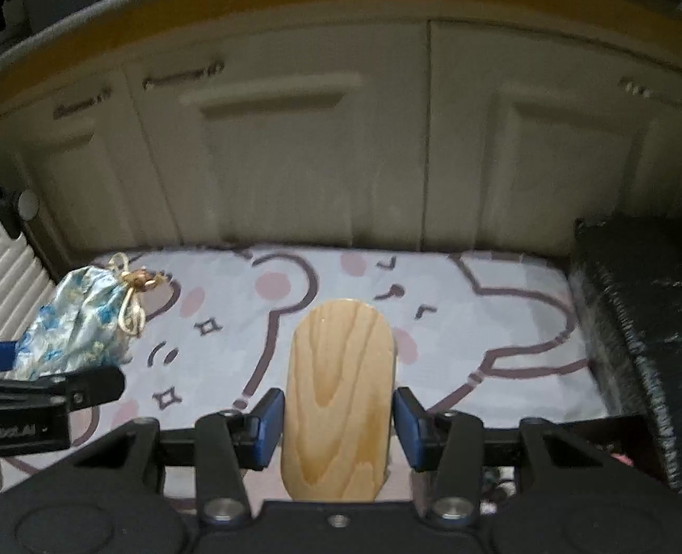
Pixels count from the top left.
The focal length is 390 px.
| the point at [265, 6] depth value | 30.1cm. |
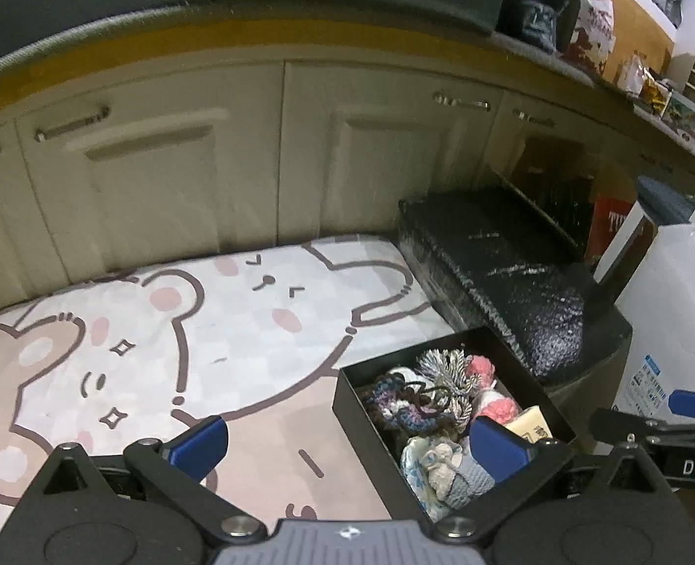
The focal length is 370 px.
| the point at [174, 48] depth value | 30.4cm. |
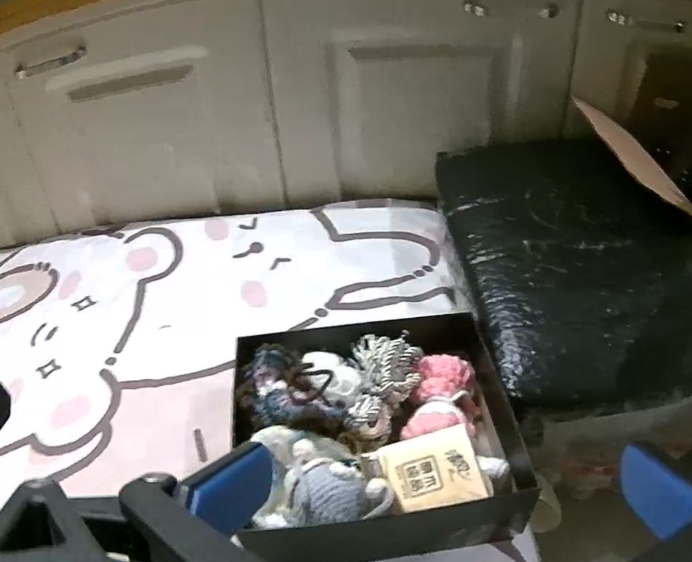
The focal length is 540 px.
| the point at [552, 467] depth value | 43.3cm. |
